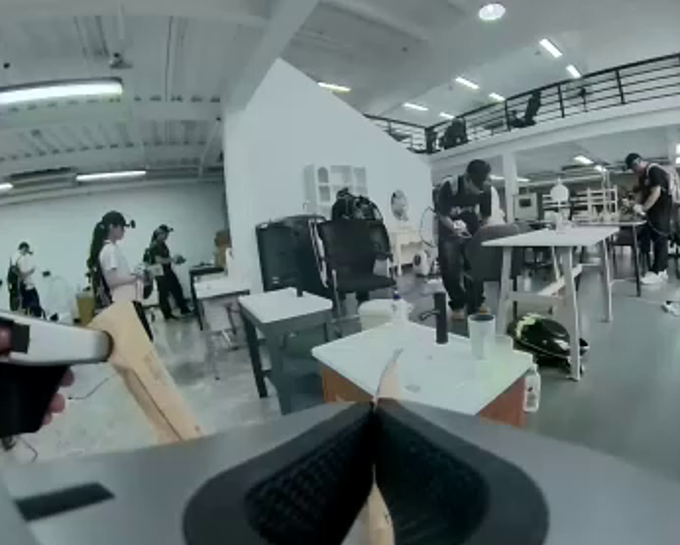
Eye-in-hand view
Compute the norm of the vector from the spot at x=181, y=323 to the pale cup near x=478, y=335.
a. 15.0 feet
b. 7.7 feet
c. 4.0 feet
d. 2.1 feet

a

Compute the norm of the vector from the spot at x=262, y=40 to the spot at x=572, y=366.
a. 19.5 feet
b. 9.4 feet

b

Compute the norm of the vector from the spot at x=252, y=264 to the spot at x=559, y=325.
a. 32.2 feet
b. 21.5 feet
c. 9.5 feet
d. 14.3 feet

c

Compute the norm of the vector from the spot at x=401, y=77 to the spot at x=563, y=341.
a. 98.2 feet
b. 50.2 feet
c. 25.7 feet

c

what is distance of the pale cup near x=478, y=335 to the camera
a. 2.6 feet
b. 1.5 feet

a

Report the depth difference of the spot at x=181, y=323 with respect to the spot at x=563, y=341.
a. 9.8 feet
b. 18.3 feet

a

